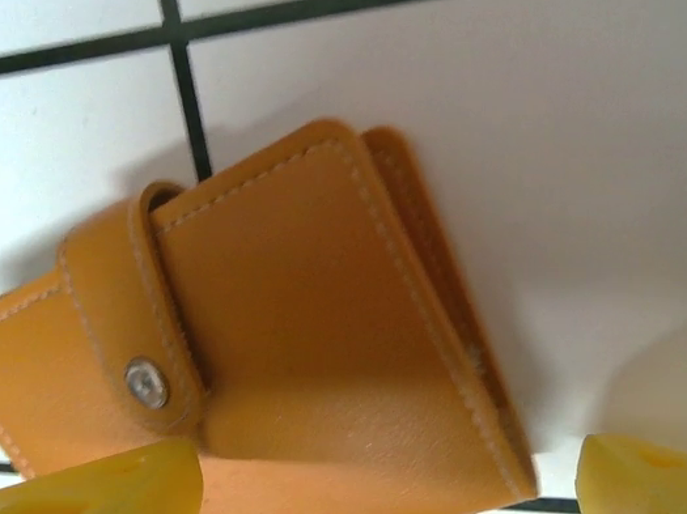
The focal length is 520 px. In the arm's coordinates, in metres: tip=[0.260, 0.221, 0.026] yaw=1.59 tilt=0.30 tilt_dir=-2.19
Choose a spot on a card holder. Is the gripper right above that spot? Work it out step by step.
Card holder: at (312, 347)
Going straight down, the gripper lands at: (390, 457)
Offset right in the picture ~ -0.014 m
Offset up in the picture ~ 0.021 m
Picture right, in the arm's axes = (cos(yaw), sin(yaw)) = (cos(1.59), sin(1.59)) = (-0.019, 1.000)
Picture up, in the arm's axes = (-sin(yaw), cos(yaw)) = (-1.000, -0.019)
Move = offset right * picture right + offset up * picture up = -0.014 * (-0.019, 1.000) + 0.021 * (-1.000, -0.019) = (-0.021, -0.014) m
Target = tip + move = (0.260, 0.221) + (-0.021, -0.014) = (0.239, 0.207) m
Length of the move = sqrt((-0.021)**2 + (-0.014)**2) = 0.025 m
Lined up (within 0.02 m)? 0.025 >= 0.02, so no
